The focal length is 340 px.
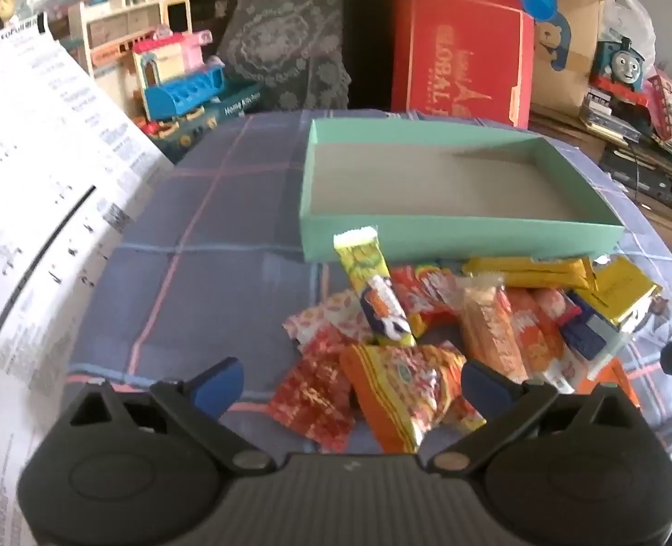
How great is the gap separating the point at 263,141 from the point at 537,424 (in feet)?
1.86

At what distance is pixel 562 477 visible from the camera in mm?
45

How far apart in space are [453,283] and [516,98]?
660mm

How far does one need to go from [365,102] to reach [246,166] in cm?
66.2

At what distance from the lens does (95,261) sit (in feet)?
1.25

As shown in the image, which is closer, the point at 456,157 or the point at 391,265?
the point at 391,265

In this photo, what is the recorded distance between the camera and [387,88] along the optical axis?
3.005 ft

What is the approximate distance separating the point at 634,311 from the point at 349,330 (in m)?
0.30

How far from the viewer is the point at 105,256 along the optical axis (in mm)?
397

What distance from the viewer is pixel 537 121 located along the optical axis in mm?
745

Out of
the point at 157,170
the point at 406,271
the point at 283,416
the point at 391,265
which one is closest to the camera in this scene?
the point at 283,416

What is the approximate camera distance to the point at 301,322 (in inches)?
11.07

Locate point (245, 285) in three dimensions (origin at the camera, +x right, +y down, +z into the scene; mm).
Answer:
(-87, 12, 318)

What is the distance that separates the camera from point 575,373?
0.21 meters

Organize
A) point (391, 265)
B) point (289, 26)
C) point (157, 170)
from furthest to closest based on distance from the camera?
point (289, 26), point (157, 170), point (391, 265)

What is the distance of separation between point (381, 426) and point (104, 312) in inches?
11.32

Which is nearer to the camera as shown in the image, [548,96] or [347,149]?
[347,149]

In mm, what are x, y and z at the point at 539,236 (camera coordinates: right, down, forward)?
(215, -40, 314)

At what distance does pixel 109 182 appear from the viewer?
45.1 centimetres

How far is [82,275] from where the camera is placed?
1.163 ft

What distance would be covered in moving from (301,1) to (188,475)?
4.336ft

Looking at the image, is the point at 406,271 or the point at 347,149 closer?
the point at 406,271

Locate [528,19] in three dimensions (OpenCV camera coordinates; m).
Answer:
(0.465, -0.632, 0.563)
